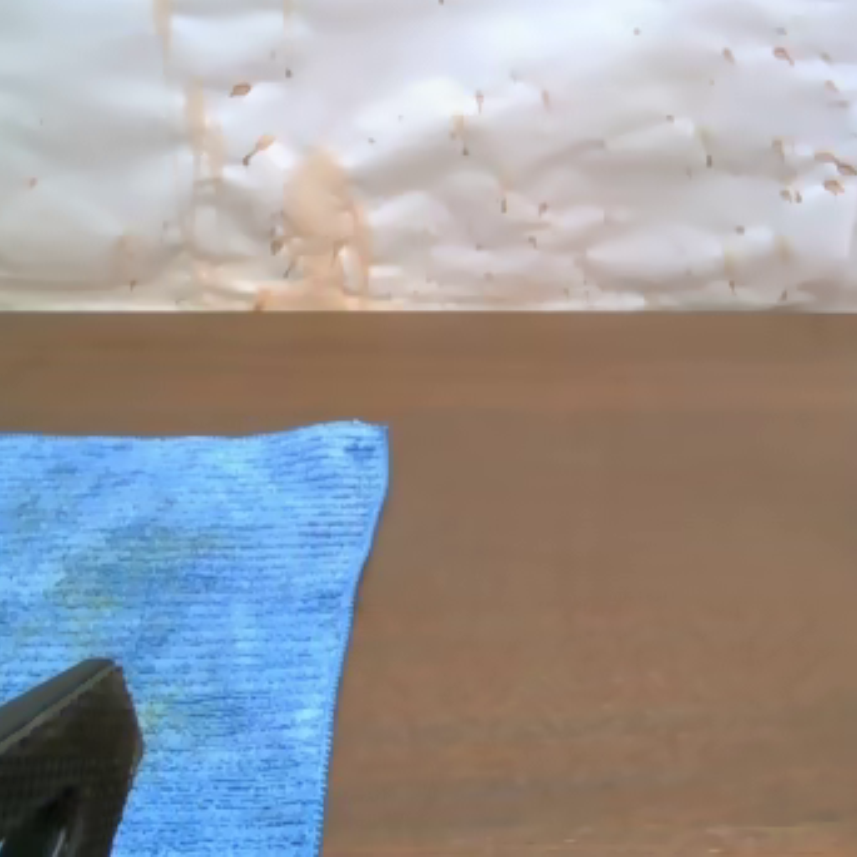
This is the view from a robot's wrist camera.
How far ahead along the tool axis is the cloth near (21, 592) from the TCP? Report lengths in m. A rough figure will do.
0.19m
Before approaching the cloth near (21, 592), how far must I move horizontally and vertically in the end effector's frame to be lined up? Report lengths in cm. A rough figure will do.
left: 22cm / down: 15cm
